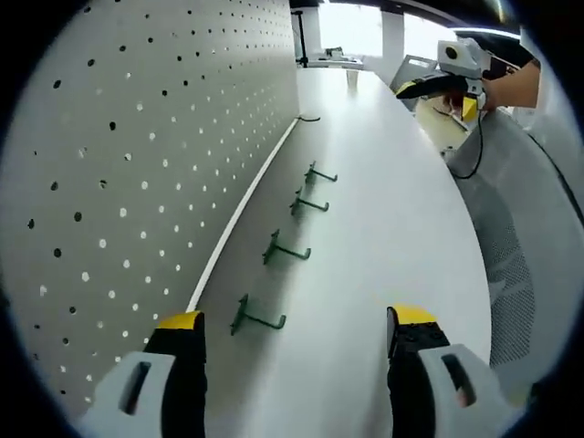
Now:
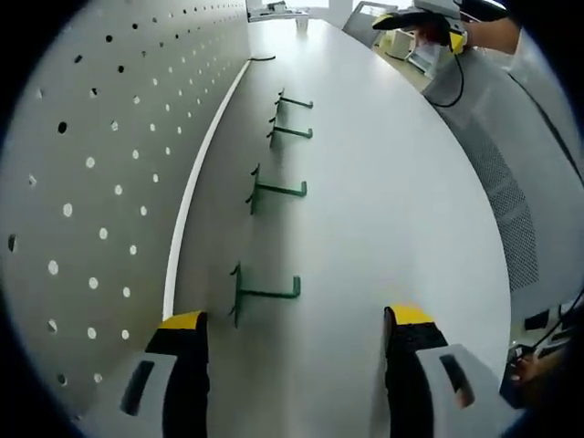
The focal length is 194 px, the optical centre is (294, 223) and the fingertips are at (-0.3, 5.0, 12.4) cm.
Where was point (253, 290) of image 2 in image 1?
[252, 316]
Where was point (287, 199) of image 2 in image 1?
[292, 260]
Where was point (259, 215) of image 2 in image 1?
[270, 267]
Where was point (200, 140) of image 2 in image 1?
[234, 206]
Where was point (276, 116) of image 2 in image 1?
[302, 187]
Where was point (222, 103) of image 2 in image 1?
[262, 166]
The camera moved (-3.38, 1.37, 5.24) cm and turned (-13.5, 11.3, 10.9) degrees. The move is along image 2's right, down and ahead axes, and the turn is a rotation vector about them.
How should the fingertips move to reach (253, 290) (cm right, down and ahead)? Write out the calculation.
Match in image 1: (252, 316)
Lens distortion: small
Corrected for the turn = (252, 316) rotated by (13.5, -11.3, -10.9) degrees = (229, 277)
Parallax in x = 229 - 253 = -24 px
Pixels from centre = 229 - 294 = -65 px
Depth = (focal length × move right - pixels from centre × move ahead) / parallax = (194 × (-3.38) - (-65) × 5.24) / (-24) = (-655.72 - (-340.6)) / (-24) = -315.12 / (-24) = 13.1 cm
Right of the camera ≈ -2.9 cm
Down from the camera ≈ 4.9 cm
Offset = (right, down, depth) - fingertips = (-2.9, 4.9, 13.1) - (-0.3, 5.0, 12.4) = (-2.6, -0.1, 0.7) cm
Between the fingers? maybe
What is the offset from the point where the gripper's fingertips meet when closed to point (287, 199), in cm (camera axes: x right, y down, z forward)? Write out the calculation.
Match in image 1: (292, 260)
Lens distortion: small
Corrected for the turn = (292, 260) rotated by (13.5, -11.3, -10.9) degrees = (256, 218)
Parallax in x = 256 - 287 = -31 px
Pixels from centre = 256 - 294 = -38 px
Depth = (focal length × move right - pixels from centre × move ahead) / parallax = (194 × (-3.38) - (-38) × 5.24) / (-31) = (-655.72 - (-199.12)) / (-31) = -456.6 / (-31) = 14.7 cm
Right of the camera = (x - centre x) × depth / focal length = (287 - 294) × 14.7 / 194 = -0.5 cm
Down from the camera = (y - centre y) × depth / focal length = (199 - 223) × 14.7 / 194 = -1.8 cm
Offset = (right, down, depth) - fingertips = (-0.5, -1.8, 14.7) - (-0.3, 5.0, 12.4) = (-0.2, -6.8, 2.3) cm
Between the fingers? no
